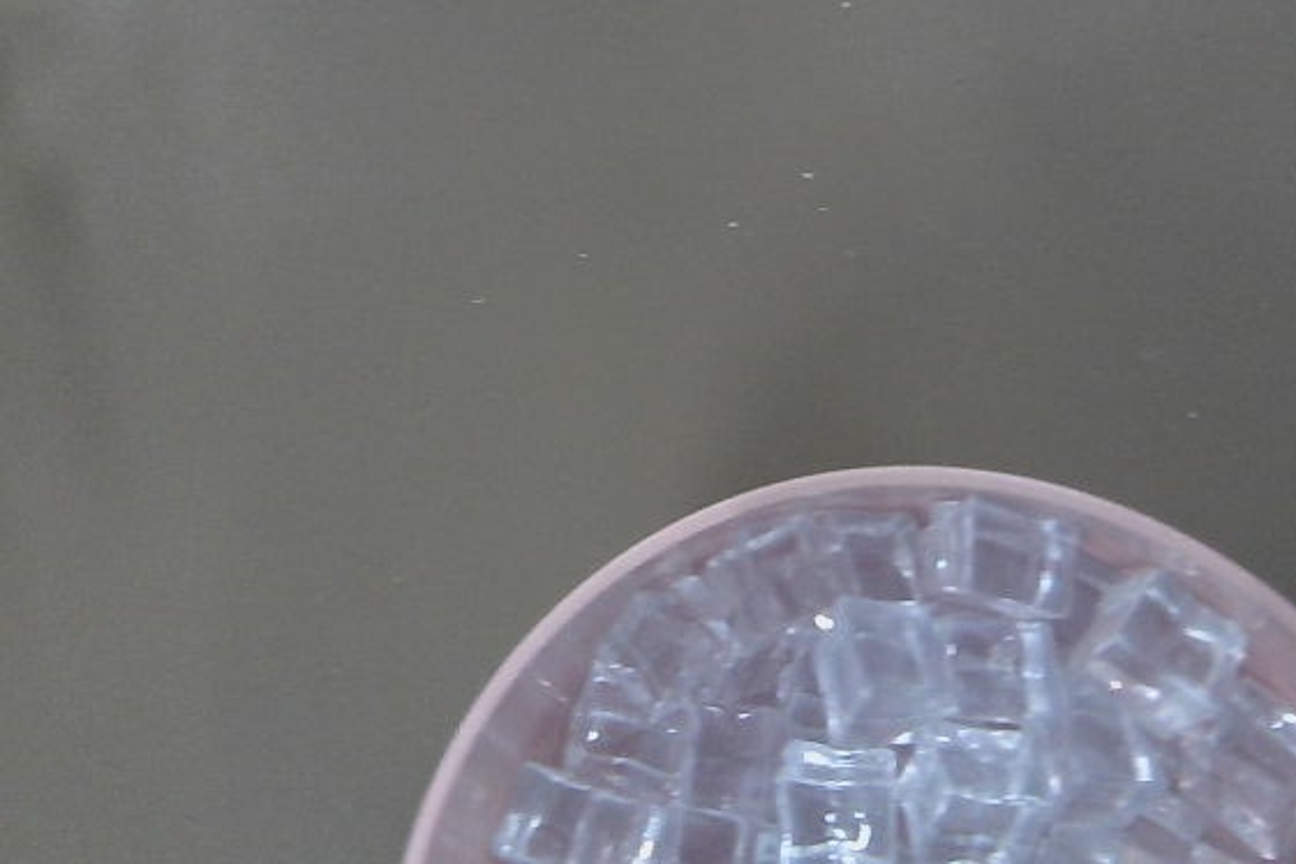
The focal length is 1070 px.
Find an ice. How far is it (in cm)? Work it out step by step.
Position in the image: (999, 557)
Endpoints: (921, 537), (1071, 578)
Apparent size = √((1071 - 921)² + (578 - 537)²) = 156 px
Actual size ≈ 3.1 cm
Distance from the camera = focal length × actual size / apparent size = 1070 × 3.1 / 156 = 21.3 cm
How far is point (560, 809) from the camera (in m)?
0.231
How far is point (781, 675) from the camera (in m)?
0.232
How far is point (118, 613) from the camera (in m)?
0.300
